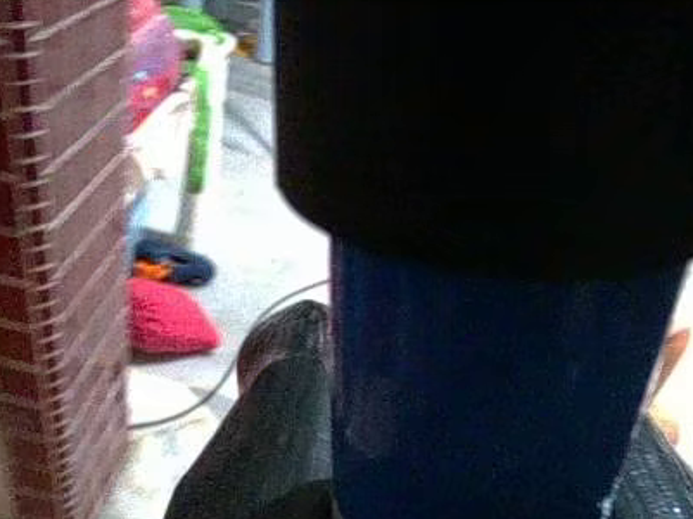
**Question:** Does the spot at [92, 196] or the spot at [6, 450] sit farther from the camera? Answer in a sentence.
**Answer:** Of the spot at [92, 196] and the spot at [6, 450], the one farther from the camera is the spot at [6, 450].

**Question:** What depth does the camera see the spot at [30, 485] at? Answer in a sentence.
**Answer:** The camera is separated from the spot at [30, 485] by 75 cm.

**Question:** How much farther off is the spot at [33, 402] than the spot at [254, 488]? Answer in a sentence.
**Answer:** The additional distance from the camera to the spot at [33, 402], beyond the spot at [254, 488], is 59 cm.

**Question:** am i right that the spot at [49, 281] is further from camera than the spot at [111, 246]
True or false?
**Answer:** false

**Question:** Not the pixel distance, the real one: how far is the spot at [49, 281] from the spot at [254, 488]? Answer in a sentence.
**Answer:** The spot at [254, 488] lies at a distance from the spot at [49, 281] of about 56 cm.

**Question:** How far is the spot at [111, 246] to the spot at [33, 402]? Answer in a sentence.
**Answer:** In the real scene, the spot at [111, 246] and the spot at [33, 402] are separated by 16 cm, point to point.

